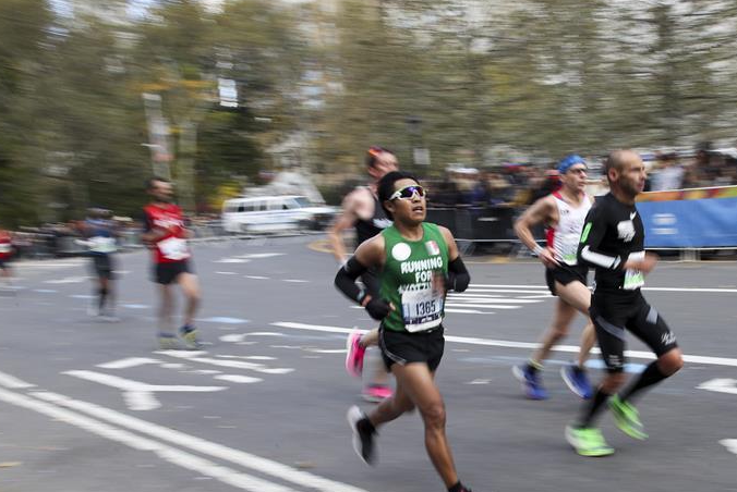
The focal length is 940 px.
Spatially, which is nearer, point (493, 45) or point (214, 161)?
point (493, 45)

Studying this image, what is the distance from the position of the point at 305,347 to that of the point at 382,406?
533 cm

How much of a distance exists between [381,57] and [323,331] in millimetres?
14438

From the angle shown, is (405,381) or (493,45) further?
(493,45)

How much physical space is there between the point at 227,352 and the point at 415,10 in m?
16.0

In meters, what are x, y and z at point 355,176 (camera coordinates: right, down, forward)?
(-0.47, -2.65, 36.22)

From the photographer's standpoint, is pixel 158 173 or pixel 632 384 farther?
pixel 158 173

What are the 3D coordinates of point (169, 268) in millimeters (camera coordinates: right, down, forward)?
(-2309, 262, 11022)

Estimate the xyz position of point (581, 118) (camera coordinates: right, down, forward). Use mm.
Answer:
(5177, -3111, 22719)

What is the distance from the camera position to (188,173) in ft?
215

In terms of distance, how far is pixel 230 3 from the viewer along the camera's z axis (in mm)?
61976

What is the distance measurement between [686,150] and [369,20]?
9.14m

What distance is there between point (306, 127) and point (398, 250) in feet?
147

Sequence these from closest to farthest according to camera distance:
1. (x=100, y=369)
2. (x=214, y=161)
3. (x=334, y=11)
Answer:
(x=100, y=369) < (x=334, y=11) < (x=214, y=161)

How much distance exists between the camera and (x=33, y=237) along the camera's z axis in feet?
145

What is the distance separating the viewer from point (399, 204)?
4.74 m

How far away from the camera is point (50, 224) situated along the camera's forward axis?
5321 centimetres

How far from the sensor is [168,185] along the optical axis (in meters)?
10.9

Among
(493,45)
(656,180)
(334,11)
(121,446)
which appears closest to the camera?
(121,446)

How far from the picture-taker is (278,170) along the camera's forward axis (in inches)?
2649

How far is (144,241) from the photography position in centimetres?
1088

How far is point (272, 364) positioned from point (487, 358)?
2.22 meters

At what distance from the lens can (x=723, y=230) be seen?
54.9 ft
